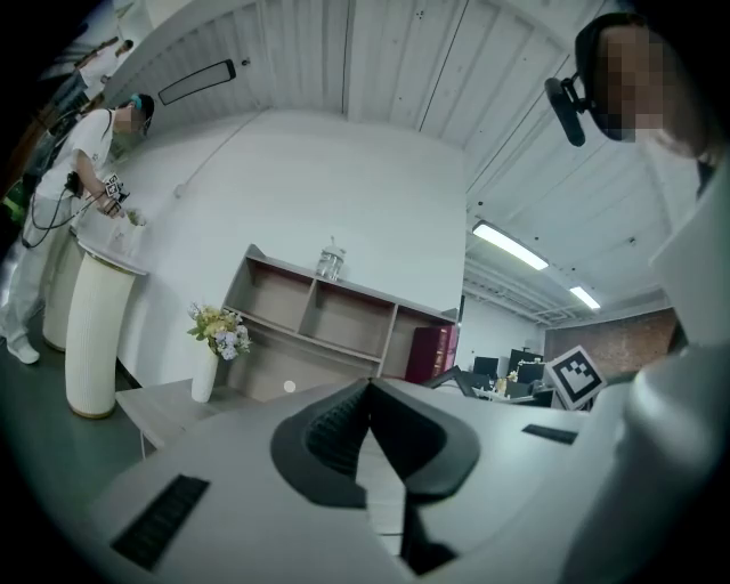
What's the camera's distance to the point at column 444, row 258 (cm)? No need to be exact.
Approximately 84 centimeters
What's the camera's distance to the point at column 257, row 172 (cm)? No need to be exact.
Approximately 87 centimeters
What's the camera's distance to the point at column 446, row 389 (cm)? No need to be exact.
Approximately 23 centimeters
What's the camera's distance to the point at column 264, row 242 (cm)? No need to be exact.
Approximately 76 centimeters
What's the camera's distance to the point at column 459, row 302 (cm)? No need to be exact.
Approximately 79 centimeters
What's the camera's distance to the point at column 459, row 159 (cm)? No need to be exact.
Approximately 113 centimeters
